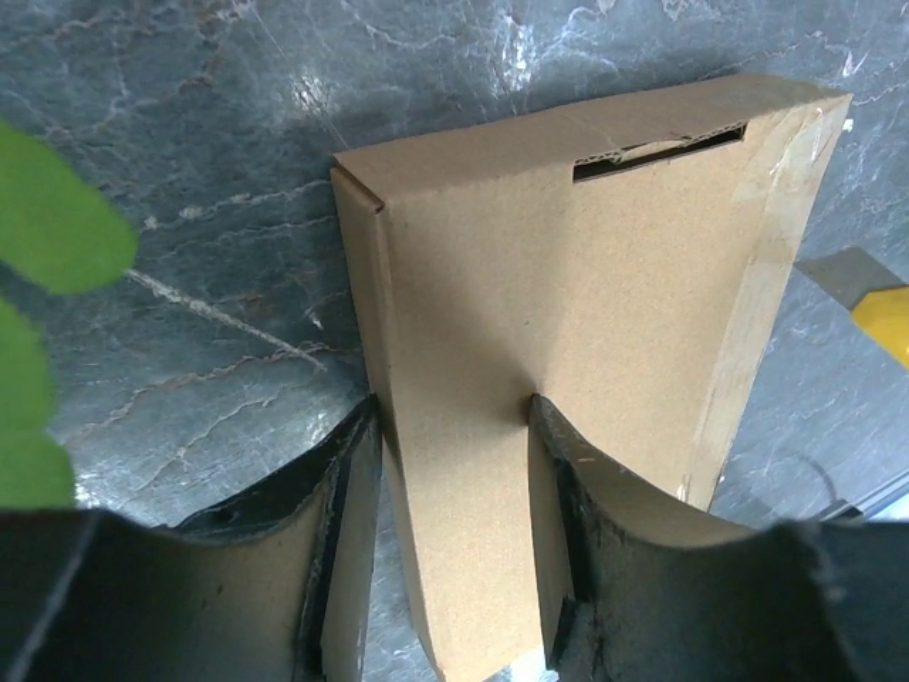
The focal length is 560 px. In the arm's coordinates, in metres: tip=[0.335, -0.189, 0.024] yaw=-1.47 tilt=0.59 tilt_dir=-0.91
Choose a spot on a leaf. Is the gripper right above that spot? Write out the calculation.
Leaf: pixel (64, 237)
Spot straight below the gripper: (454, 415)
Error right in the image ≈ -0.070 m
Error up in the image ≈ 0.059 m
Image right, in the arm's axes = (cos(yaw), sin(yaw)) = (cos(-1.47), sin(-1.47)) = (0.101, -0.995)
Image up, in the arm's axes = (-sin(yaw), cos(yaw)) = (0.995, 0.101)
Move = error right * image right + error up * image up = -0.070 * (0.101, -0.995) + 0.059 * (0.995, 0.101) = (0.052, 0.076) m
New position = tip + move = (0.335, -0.189) + (0.052, 0.076) = (0.387, -0.113) m
Length of the move = sqrt(0.052^2 + 0.076^2) = 0.092 m
Lined up (within 0.02 m)? 0.092 >= 0.02, so no
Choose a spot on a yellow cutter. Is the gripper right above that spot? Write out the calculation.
Yellow cutter: pixel (850, 276)
Spot straight below the gripper: (454, 415)
Error right in the image ≈ 0.115 m
Error up in the image ≈ 0.026 m
Image right, in the arm's axes = (cos(yaw), sin(yaw)) = (cos(-1.47), sin(-1.47)) = (0.101, -0.995)
Image up, in the arm's axes = (-sin(yaw), cos(yaw)) = (0.995, 0.101)
Move = error right * image right + error up * image up = 0.115 * (0.101, -0.995) + 0.026 * (0.995, 0.101) = (0.037, -0.112) m
New position = tip + move = (0.335, -0.189) + (0.037, -0.112) = (0.372, -0.301) m
Length of the move = sqrt(0.037^2 + (-0.112)^2) = 0.118 m
Lined up (within 0.02 m)? 0.118 >= 0.02, so no
